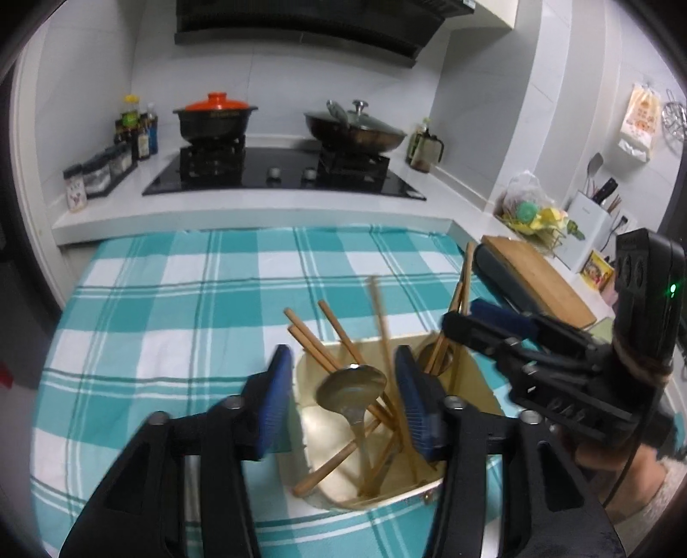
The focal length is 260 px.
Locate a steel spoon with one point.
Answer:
(352,391)

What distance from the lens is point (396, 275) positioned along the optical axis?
496mm

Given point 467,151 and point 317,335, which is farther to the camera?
point 467,151

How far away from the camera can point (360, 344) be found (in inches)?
8.31

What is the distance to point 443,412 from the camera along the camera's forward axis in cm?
7.1

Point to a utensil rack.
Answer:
[593, 223]

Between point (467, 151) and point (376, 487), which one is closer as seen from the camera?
point (376, 487)

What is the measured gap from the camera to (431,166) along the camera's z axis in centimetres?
100.1

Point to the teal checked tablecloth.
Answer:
(193, 301)

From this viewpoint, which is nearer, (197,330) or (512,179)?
(197,330)

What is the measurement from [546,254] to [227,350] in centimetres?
89.9

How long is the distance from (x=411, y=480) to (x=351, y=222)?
1.638 feet

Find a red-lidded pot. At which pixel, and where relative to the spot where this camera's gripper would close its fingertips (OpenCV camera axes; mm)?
(215, 116), offset (-316, -456, 382)

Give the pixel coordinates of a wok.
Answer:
[357,129]

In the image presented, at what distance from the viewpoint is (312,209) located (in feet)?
1.738

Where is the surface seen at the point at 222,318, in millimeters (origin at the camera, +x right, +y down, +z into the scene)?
(-166, 48, 342)

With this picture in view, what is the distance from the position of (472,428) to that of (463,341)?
98 mm

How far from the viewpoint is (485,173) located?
0.750 m

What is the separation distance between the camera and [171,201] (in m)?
0.460

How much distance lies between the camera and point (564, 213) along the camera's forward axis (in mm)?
570

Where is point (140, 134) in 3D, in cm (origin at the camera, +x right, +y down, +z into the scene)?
(-68.0, -50.7, 59.3)

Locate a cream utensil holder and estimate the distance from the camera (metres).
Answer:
(477, 378), 0.204 metres

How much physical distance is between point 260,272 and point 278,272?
0.100 feet
